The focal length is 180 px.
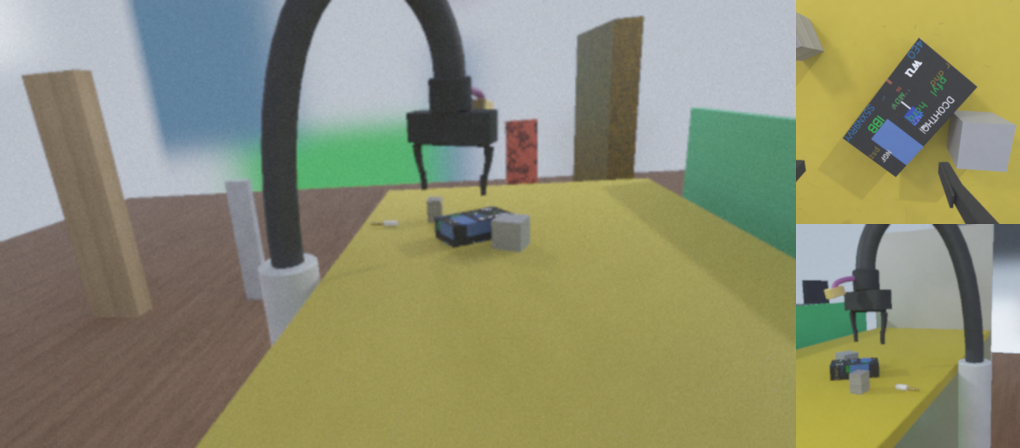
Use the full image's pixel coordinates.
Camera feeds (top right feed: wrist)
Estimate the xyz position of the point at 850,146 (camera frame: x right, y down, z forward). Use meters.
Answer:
(-0.074, 0.044, 0.222)

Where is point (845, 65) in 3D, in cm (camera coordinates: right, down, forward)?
(-7.3, -5.4, 19.8)

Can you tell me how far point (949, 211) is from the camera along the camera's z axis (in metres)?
0.24

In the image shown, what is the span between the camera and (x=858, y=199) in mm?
241

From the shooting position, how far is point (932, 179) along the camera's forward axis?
233 mm

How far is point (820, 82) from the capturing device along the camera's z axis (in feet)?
0.67

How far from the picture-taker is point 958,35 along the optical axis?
0.628ft

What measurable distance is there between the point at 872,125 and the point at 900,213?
0.486 ft

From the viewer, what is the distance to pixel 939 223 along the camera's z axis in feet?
0.82

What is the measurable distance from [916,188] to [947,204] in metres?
0.05

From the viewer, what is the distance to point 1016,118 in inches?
8.40

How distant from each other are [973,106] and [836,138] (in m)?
0.17

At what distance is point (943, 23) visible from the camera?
18.8cm

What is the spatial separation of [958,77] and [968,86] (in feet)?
0.04

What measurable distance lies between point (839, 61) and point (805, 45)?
0.04 metres

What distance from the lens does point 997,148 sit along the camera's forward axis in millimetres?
171

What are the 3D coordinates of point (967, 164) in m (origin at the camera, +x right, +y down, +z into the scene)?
(0.058, 0.051, 0.175)
